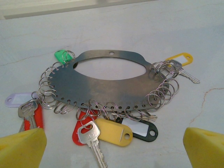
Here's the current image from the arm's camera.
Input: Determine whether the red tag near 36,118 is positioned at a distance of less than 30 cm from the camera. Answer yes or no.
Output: Yes.
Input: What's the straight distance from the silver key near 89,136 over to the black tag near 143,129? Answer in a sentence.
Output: The real-world distance between the silver key near 89,136 and the black tag near 143,129 is approximately 6.2 cm.
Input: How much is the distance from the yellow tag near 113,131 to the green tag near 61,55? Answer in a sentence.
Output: The distance of the yellow tag near 113,131 from the green tag near 61,55 is about 16.4 cm.
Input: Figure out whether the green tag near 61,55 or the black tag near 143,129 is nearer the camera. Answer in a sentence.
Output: In this photo, of the black tag near 143,129 and the green tag near 61,55, the one closer to the camera is the black tag.
